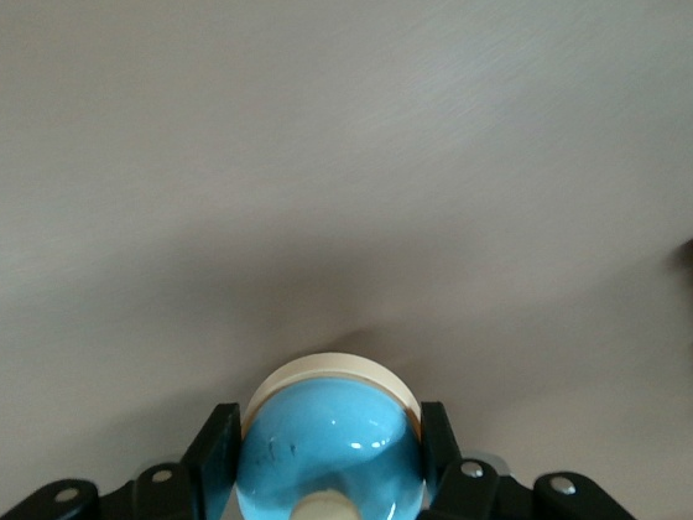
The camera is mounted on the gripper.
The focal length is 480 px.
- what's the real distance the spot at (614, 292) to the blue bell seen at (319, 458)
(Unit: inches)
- About 4.8in
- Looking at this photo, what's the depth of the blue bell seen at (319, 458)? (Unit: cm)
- About 13.0cm
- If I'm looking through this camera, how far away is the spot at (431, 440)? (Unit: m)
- About 0.132m
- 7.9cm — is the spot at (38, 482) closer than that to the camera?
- No
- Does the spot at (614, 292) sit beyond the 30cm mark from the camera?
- No
